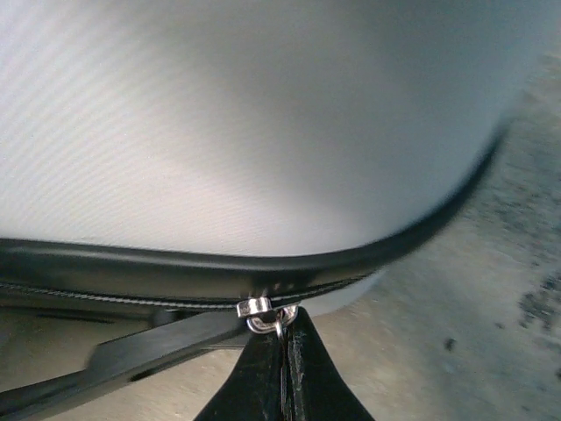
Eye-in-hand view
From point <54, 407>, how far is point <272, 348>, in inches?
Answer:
3.2 in
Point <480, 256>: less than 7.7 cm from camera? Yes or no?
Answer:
No
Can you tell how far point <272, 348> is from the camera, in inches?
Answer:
2.7 in
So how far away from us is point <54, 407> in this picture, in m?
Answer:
0.104 m
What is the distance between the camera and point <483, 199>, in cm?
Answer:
19.3 cm
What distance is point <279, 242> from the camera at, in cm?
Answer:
7.5 cm
